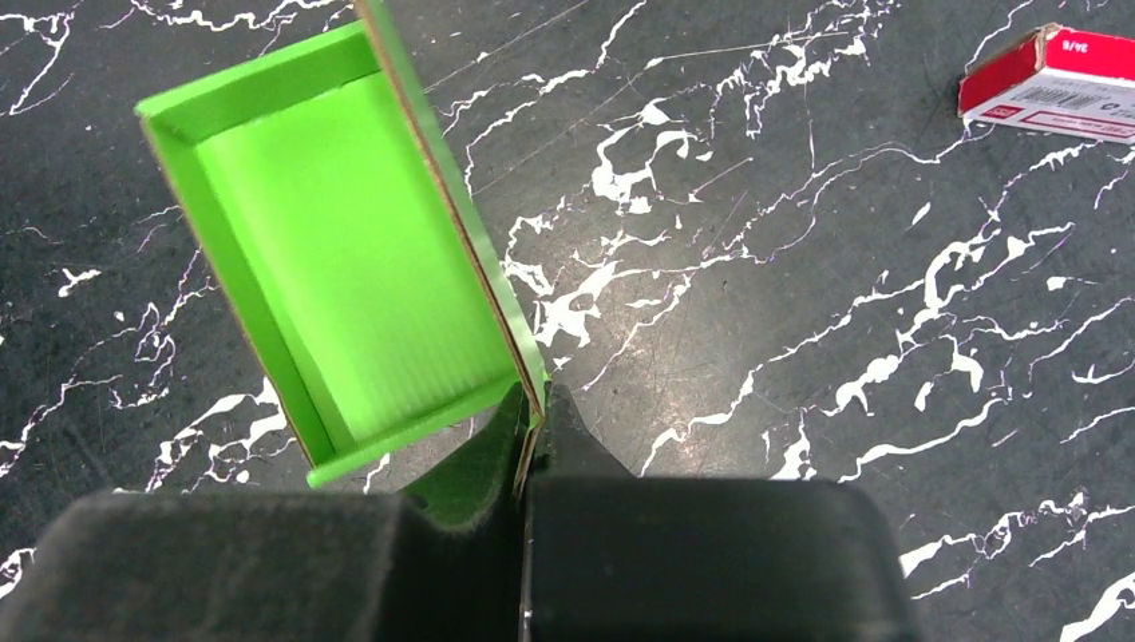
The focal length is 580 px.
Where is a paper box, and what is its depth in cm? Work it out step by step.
Location: (301, 150)
Edges: (260, 59), (430, 431)
Span in the image = sqrt((430 - 260)^2 + (431 - 59)^2) = 409 px
Actual span ≈ 12.6 cm
Depth = focal length * actual span / span in the image = 580 * 12.6 / 409 = 17.9 cm
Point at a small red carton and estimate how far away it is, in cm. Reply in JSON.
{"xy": [1054, 86], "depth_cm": 18.9}
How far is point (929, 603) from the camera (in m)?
0.219
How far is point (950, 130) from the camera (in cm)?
21.9
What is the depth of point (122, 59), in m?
0.205
